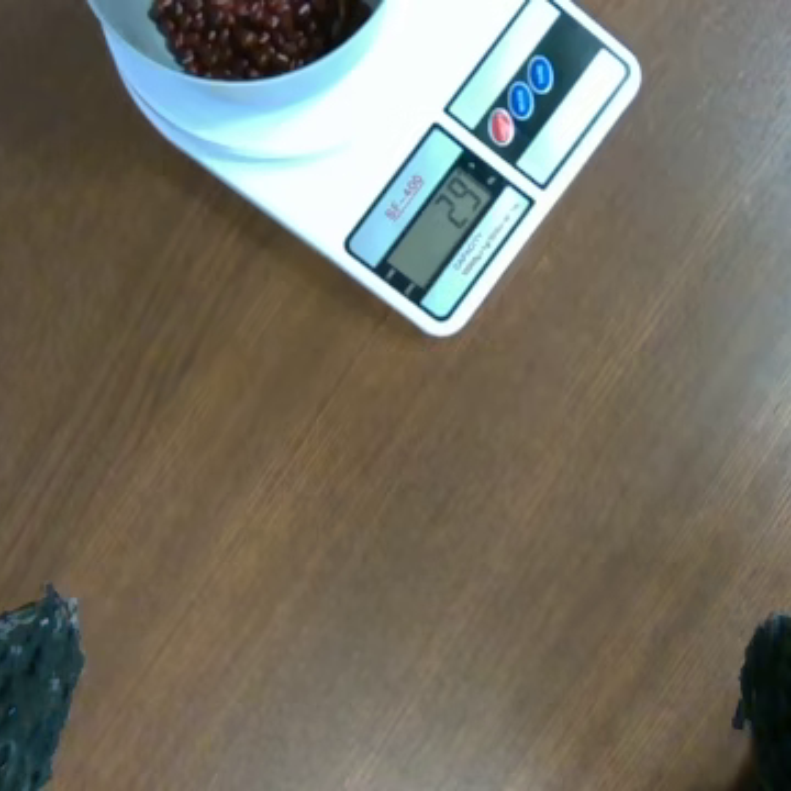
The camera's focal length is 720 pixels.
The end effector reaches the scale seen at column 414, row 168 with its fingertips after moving 0.2 in left, 1.0 in up and 9.8 in forward.
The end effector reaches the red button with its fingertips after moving 1.4 in right, 1.7 in up and 10.3 in forward.
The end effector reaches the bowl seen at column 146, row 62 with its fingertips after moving 3.7 in left, 2.7 in up and 7.8 in forward.
